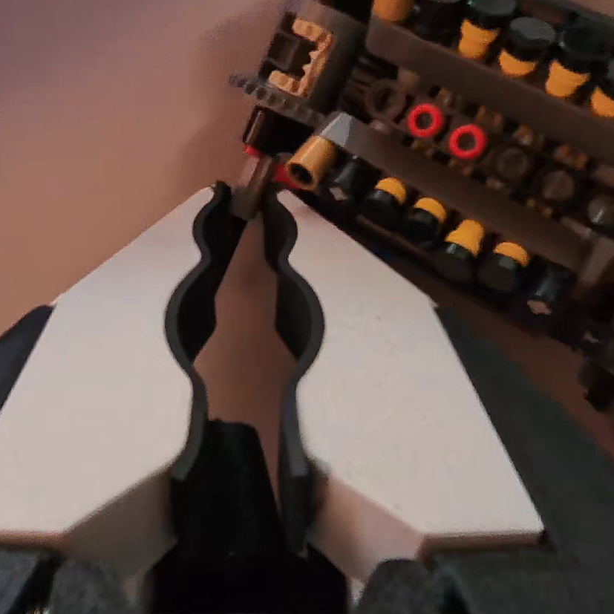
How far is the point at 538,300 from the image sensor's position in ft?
0.355

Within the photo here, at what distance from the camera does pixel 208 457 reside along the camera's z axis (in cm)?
15.8

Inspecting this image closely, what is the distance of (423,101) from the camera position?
4.14 inches

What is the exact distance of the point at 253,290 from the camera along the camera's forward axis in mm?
159

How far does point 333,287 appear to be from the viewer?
10.0 centimetres

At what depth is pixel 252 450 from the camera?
0.159 metres

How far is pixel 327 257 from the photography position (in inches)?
4.21
